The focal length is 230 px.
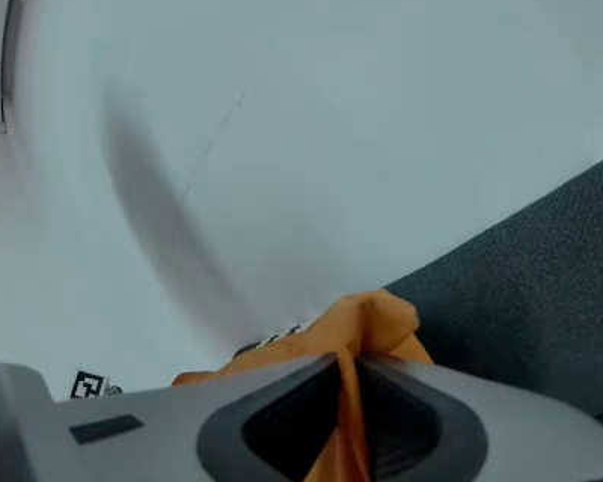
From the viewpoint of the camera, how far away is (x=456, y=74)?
0.458 ft

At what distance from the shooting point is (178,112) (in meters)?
0.287

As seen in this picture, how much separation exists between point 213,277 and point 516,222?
45.6cm

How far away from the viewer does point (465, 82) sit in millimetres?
139

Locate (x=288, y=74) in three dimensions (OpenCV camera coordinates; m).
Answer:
(-0.020, -0.169, 0.206)

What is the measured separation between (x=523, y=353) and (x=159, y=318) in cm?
83.2

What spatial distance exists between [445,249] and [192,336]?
65.1 cm

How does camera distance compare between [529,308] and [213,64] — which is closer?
[529,308]

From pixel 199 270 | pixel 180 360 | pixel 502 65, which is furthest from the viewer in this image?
pixel 180 360

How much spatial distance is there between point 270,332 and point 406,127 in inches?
15.67

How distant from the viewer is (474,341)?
0.173 m

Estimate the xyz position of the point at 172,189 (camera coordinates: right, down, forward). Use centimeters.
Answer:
(-21.4, -8.3, 36.1)

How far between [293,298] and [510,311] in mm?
285

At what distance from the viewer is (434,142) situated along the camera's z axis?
17.4cm

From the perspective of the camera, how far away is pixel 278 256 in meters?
0.324

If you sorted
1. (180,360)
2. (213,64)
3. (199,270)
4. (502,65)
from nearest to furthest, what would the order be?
(502,65), (213,64), (199,270), (180,360)

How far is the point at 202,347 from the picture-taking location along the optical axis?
0.604 meters

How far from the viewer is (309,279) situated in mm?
317

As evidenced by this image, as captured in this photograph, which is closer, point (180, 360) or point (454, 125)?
point (454, 125)

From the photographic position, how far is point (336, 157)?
0.735ft

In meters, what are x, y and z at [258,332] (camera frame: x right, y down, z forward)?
(-0.088, 0.177, 0.440)

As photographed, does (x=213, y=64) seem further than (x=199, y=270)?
No

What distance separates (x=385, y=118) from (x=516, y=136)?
124 millimetres
